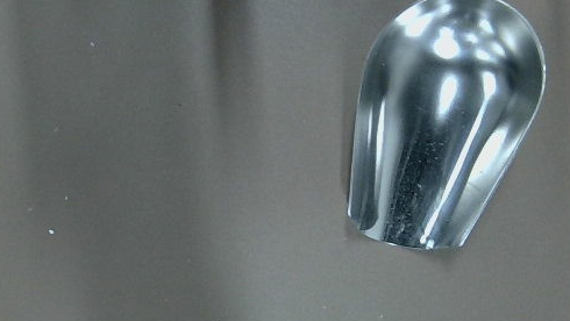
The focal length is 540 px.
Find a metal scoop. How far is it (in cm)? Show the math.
Pixel: (454, 83)
Edges: (377, 40), (532, 117)
Apparent size = √((532 − 377)² + (117 − 40)²) = 173 px
Physical size ≈ 9.7 cm
Depth = focal length × physical size / apparent size = 540 × 9.7 / 173 = 30.3 cm
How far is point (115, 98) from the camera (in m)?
0.329
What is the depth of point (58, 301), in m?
0.337
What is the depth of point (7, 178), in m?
0.333
